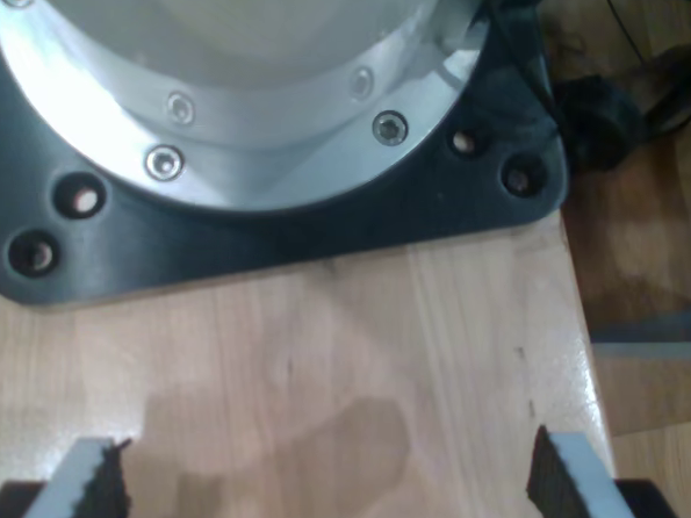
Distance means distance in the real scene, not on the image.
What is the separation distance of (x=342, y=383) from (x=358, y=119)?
0.075 meters

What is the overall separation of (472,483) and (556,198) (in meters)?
0.077

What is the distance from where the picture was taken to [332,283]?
0.601ft

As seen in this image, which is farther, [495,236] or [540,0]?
[495,236]

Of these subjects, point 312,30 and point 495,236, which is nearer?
point 312,30

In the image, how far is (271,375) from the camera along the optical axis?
0.589ft

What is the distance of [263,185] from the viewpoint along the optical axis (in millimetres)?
159

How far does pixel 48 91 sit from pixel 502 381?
0.431 feet

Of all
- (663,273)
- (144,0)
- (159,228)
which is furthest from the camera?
(663,273)

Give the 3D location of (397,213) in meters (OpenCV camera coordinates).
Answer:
(0.013, -0.011, 0.172)

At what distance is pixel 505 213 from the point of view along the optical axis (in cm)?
18.6

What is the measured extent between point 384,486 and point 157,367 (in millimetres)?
64

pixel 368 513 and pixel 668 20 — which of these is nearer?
pixel 368 513

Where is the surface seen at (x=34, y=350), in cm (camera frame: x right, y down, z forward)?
(-7.6, 2.2, 17.5)

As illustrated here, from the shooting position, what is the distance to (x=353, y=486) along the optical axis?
17.9cm

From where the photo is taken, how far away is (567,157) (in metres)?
0.192

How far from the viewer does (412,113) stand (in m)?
0.158

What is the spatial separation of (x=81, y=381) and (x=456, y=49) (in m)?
0.118

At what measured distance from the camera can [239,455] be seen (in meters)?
0.177

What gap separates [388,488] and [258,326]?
5.2 cm

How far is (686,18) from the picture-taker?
1.053m

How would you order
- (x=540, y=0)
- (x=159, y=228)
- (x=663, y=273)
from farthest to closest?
(x=663, y=273), (x=159, y=228), (x=540, y=0)

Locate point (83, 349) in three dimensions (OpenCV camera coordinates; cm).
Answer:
(-6.5, 2.2, 17.6)
